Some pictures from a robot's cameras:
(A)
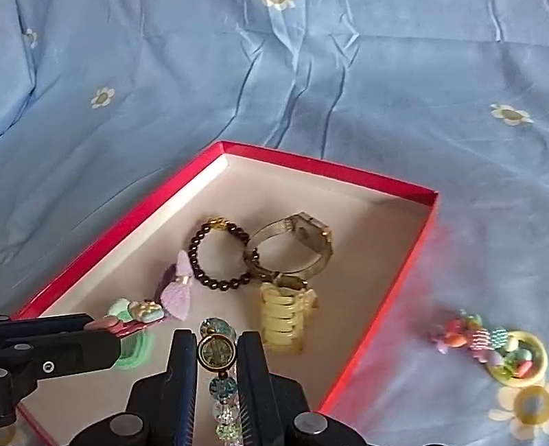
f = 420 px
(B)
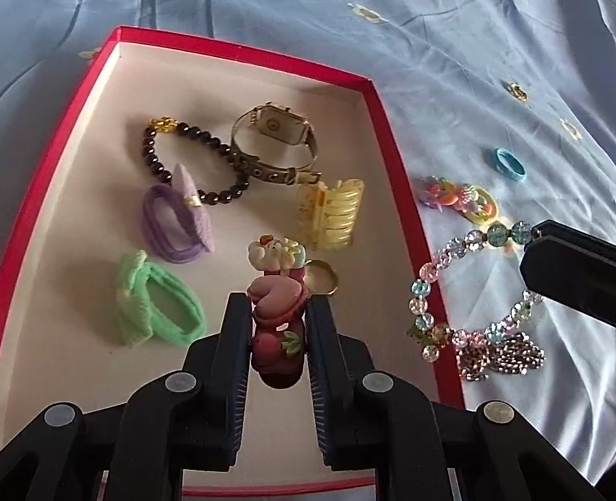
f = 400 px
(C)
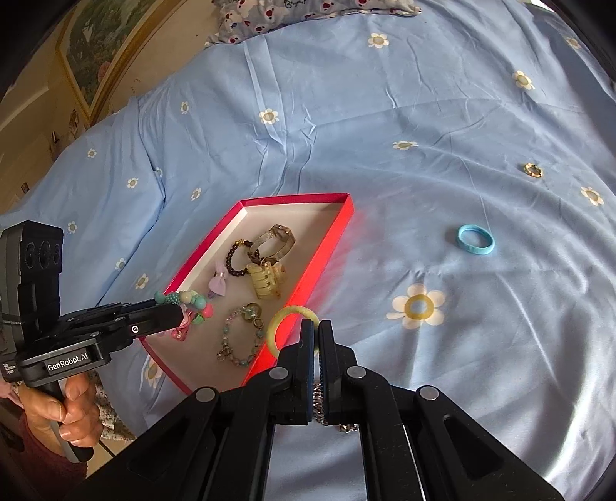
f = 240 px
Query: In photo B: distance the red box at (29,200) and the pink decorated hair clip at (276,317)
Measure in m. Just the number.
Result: 0.129
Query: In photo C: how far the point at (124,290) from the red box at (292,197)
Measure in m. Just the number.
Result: 0.526
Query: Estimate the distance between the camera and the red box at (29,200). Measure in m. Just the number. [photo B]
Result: 0.151
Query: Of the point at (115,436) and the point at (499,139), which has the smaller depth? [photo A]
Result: point at (115,436)
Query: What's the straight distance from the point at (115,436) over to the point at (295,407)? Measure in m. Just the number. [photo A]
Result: 0.037
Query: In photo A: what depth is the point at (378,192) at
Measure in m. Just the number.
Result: 0.327
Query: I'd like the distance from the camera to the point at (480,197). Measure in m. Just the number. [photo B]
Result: 0.300
